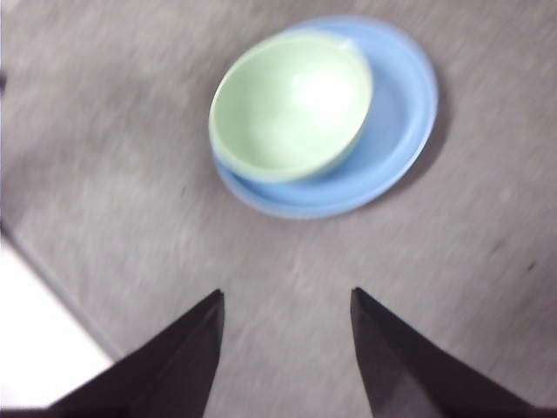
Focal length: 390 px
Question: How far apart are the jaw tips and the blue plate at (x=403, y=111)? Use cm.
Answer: I'd put it at 26.2 cm.

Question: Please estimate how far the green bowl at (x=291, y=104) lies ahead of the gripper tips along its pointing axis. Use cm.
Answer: The green bowl: 28.4 cm.

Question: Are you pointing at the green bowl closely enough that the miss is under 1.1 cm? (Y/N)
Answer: N

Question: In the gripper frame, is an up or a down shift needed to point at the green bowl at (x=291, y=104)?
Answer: Shift up.

